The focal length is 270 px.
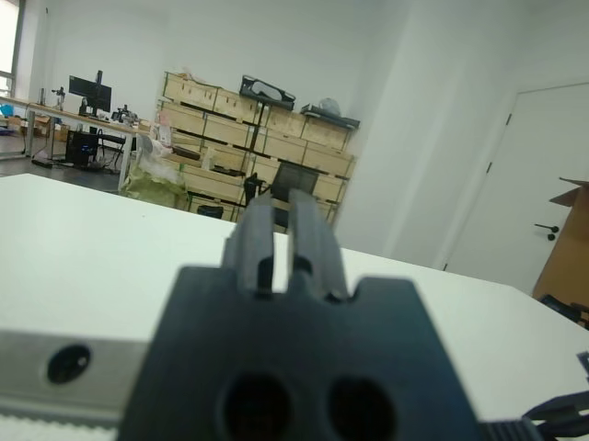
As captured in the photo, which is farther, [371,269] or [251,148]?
[251,148]

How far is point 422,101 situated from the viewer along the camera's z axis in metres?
2.60

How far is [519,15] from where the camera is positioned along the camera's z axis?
239.0 centimetres

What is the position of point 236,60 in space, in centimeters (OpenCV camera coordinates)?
(-52.6, -191.1, 319.3)

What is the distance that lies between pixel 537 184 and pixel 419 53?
5.028ft

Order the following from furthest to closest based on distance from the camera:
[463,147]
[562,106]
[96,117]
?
[96,117] > [463,147] > [562,106]

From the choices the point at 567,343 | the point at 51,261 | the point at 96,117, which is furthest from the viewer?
the point at 96,117

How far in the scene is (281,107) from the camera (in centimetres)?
295.1

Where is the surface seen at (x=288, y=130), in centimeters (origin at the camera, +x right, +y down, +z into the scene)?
(8.7, -102.3, 304.3)

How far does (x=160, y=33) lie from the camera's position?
131.35 inches

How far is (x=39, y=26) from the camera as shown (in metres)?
3.26

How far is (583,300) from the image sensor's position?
1.21 meters

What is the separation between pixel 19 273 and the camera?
295mm

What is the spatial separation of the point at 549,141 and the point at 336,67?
223.1cm

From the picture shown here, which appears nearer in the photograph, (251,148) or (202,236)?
(202,236)

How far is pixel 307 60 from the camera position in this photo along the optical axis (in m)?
3.21

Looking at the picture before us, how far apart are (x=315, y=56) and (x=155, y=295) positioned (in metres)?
3.57

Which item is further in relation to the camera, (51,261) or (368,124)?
(368,124)

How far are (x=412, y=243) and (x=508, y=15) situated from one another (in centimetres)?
231.2

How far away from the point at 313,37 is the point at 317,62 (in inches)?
10.78

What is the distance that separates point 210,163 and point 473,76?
272.9 centimetres

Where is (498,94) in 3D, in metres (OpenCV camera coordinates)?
(2.053, -1.208, 2.518)

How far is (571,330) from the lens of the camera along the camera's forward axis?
59.4cm
